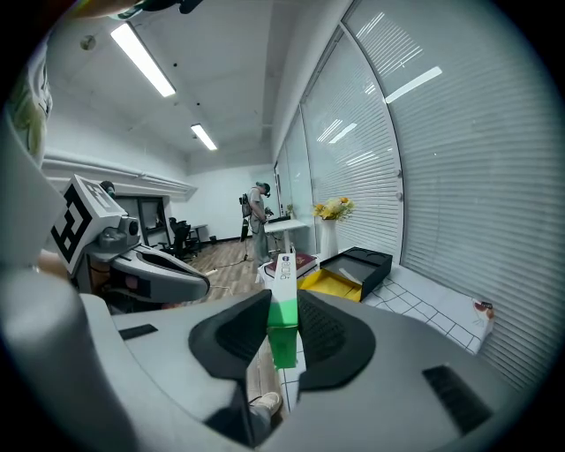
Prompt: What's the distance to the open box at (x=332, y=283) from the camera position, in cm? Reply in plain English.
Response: The distance between the lens and the open box at (x=332, y=283) is 49.0 centimeters.

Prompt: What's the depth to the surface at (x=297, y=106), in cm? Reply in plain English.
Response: The distance from the camera to the surface at (x=297, y=106) is 145.0 centimeters.

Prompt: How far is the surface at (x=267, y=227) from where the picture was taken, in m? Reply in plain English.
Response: The surface at (x=267, y=227) is at a depth of 2.141 meters.

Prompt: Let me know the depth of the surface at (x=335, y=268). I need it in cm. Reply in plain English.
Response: The estimated depth of the surface at (x=335, y=268) from the camera is 49.8 centimeters.

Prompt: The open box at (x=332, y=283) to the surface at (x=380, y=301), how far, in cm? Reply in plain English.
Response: The surface at (x=380, y=301) lies at a distance from the open box at (x=332, y=283) of about 18.9 centimeters.

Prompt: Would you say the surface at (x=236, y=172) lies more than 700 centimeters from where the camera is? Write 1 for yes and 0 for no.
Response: 0

